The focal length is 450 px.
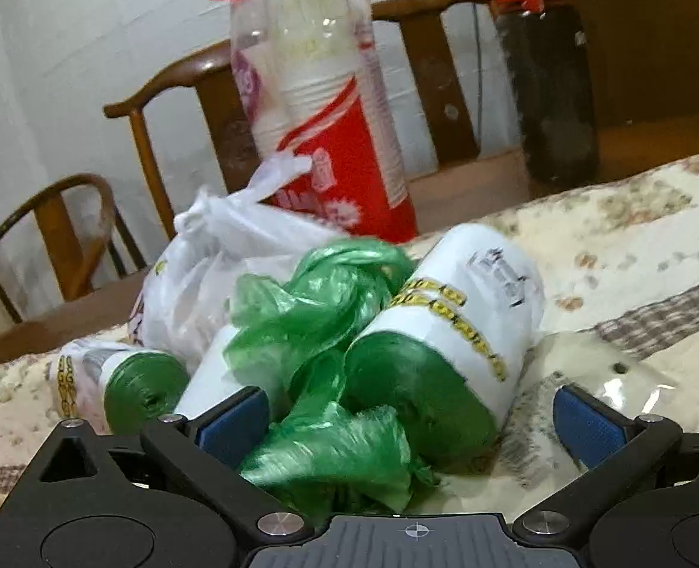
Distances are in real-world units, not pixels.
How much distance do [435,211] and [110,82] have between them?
3.611 ft

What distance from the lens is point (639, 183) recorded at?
271 millimetres

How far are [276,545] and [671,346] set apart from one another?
0.174 metres

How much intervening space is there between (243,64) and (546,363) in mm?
309

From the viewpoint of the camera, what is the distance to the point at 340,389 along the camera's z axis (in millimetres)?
141

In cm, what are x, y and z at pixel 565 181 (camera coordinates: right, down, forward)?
(16.7, -8.1, 31.8)

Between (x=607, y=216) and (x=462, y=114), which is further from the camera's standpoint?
(x=462, y=114)

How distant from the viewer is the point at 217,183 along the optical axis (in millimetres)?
1163

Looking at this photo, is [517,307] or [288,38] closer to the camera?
[517,307]

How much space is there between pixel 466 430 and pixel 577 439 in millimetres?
34

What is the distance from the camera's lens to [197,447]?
85 millimetres

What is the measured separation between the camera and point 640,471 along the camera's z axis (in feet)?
0.213

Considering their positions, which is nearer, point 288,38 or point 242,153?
point 288,38

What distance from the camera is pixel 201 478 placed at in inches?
2.94

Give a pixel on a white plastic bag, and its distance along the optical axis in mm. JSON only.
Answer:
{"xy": [215, 262], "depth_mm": 252}

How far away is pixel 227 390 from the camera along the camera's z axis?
16.6cm

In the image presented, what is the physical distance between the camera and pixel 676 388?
133 millimetres

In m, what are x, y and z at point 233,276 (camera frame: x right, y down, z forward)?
(-0.063, -0.004, 0.240)
